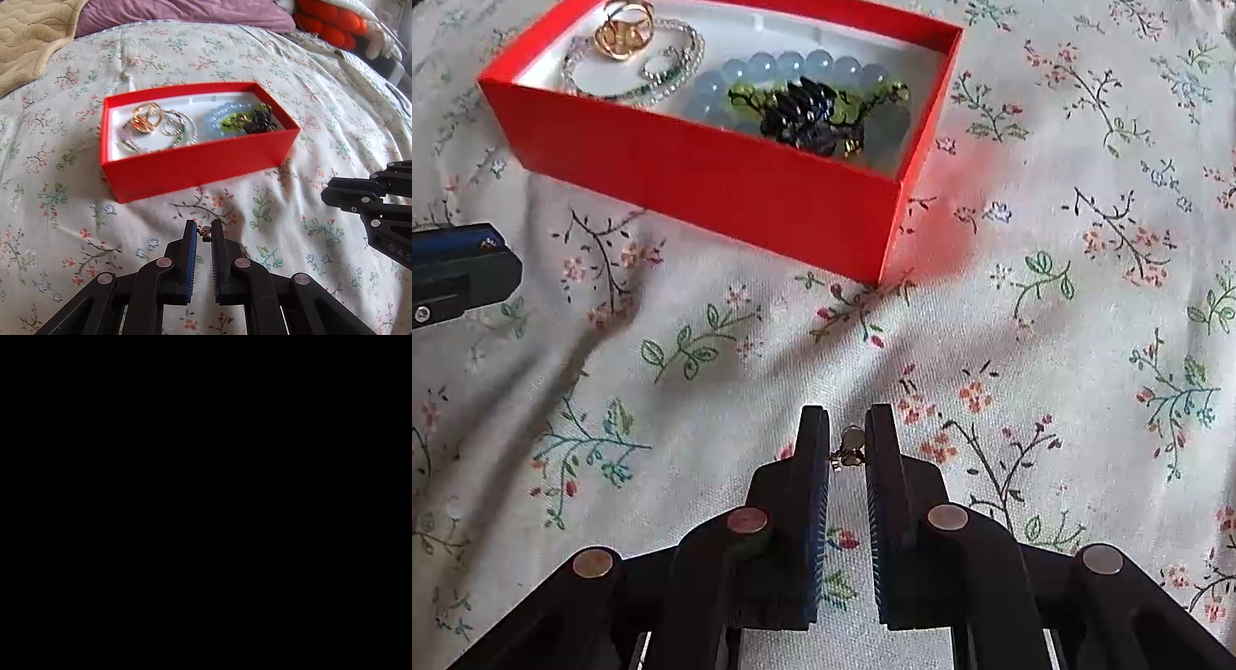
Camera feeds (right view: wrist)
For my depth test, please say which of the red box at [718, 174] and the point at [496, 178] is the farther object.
the point at [496, 178]

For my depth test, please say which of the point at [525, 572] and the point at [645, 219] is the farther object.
the point at [645, 219]

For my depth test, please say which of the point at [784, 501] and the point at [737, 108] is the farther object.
the point at [737, 108]

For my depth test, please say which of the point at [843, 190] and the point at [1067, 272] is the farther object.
the point at [1067, 272]

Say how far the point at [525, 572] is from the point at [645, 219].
approximately 140 millimetres

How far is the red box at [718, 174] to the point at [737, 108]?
approximately 26 millimetres

